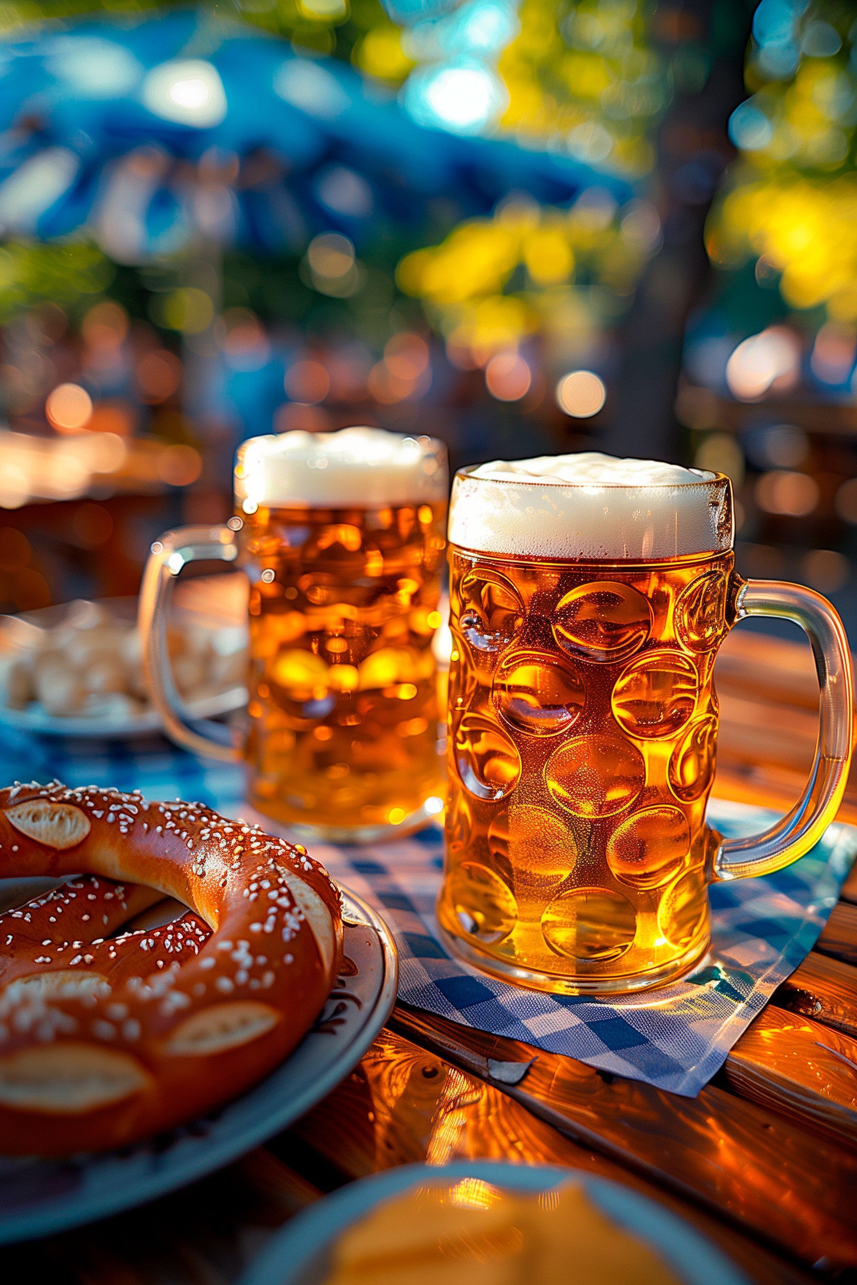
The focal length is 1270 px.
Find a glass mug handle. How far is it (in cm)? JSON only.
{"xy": [156, 632], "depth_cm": 62.3}
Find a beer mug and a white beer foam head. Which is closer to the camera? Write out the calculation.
Beer mug: at (325, 628), depth ≈ 60.1 cm
White beer foam head: at (588, 508), depth ≈ 46.1 cm
Compare the depths: 46.1 < 60.1
Closer to the camera: white beer foam head
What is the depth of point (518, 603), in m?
0.48
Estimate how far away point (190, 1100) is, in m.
0.37
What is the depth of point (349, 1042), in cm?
40.3
